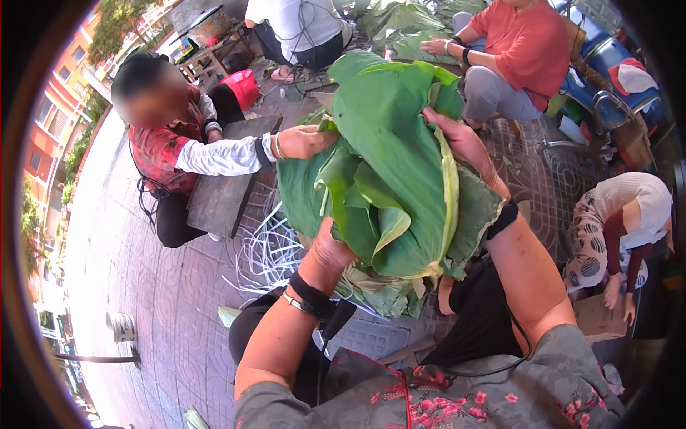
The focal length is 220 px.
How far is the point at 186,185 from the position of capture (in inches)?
27.49

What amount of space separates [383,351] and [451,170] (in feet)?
2.537

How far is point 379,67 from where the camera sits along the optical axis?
0.223 meters

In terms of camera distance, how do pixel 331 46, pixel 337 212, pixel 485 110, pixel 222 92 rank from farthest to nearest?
pixel 331 46 > pixel 222 92 > pixel 485 110 > pixel 337 212

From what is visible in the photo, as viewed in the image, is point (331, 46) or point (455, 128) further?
point (331, 46)

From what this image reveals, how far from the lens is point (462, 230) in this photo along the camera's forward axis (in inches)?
8.21

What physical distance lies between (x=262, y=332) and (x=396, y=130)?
0.317 metres

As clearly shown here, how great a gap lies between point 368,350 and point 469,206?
75.1cm

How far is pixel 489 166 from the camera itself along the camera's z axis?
0.227 meters

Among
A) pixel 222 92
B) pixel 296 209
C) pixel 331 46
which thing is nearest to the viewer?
pixel 296 209

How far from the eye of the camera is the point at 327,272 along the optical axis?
304 millimetres

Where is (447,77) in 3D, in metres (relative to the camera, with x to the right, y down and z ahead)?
(0.119, -0.178, 0.221)

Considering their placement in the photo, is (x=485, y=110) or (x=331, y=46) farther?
(x=331, y=46)

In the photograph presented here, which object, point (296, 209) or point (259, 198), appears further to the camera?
point (259, 198)

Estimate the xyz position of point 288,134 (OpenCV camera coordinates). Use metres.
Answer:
(-0.137, -0.169, 0.419)

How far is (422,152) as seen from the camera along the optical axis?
0.704 ft

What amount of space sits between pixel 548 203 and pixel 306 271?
115.9cm

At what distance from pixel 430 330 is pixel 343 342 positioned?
34.1 centimetres

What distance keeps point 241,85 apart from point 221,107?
55.9 centimetres

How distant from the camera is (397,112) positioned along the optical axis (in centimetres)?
21.8

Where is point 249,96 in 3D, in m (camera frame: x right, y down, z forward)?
(-0.698, -0.796, 1.181)

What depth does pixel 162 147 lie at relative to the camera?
40.5 cm

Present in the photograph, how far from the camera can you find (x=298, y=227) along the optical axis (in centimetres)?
48.8
